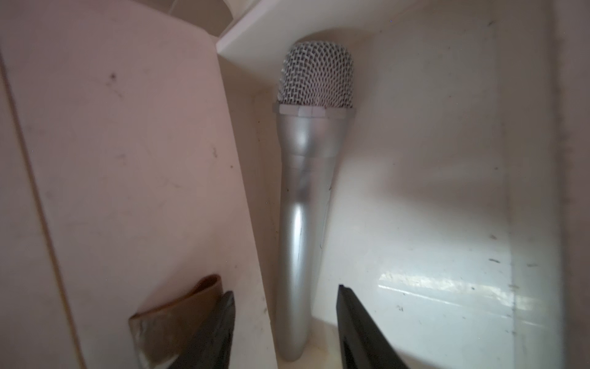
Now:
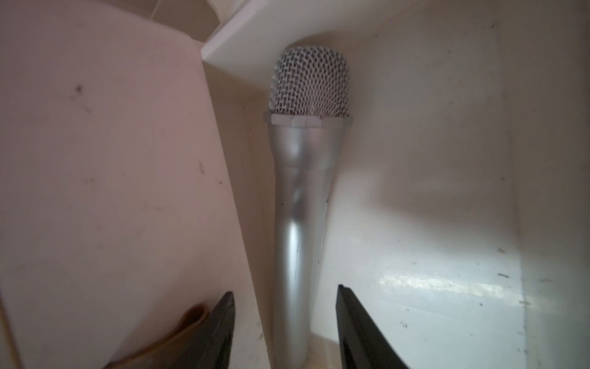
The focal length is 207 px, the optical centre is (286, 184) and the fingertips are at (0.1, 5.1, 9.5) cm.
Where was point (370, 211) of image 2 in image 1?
[373, 199]
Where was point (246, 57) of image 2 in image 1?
[257, 55]
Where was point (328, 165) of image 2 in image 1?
[332, 154]
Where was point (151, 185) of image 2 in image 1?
[174, 166]
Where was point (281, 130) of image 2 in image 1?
[289, 119]
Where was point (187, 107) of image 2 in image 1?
[205, 99]
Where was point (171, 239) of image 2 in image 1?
[189, 214]
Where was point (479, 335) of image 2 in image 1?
[470, 317]
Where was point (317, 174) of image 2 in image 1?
[321, 162]
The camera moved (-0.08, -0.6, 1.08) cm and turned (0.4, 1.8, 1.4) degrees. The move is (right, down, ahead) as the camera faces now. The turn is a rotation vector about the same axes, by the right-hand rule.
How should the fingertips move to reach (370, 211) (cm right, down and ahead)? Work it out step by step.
Same point in image 1: (373, 199)
Lens distortion: small, but non-square pixels can throw off triangulation
Estimated depth ~ 14.3 cm
Right of the camera = (x - centre x) * depth / focal length = (370 - 286) * 14.3 / 207 = 5.8 cm
Down from the camera = (y - centre y) * depth / focal length = (211 - 184) * 14.3 / 207 = 1.9 cm
From the fingertips = (right, down, depth) - fingertips = (5.8, 1.9, 14.3) - (0.1, 5.1, 9.5) = (5.7, -3.2, 4.8) cm
Between the fingers? no
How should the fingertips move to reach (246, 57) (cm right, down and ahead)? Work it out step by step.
Same point in image 1: (257, 55)
Lens distortion: small
Without the rotation = (257, 55) rotated by (-0.4, -1.8, -1.4) degrees = (247, 57)
Disparity in x = 247 - 246 = 1 px, too small to triangulate
Estimated depth ~ 11.6 cm
Right of the camera ~ -2.2 cm
Down from the camera ~ -6.6 cm
From the fingertips = (right, down, depth) - fingertips = (-2.2, -6.6, 11.6) - (0.1, 5.1, 9.5) = (-2.3, -11.7, 2.1) cm
Between the fingers? no
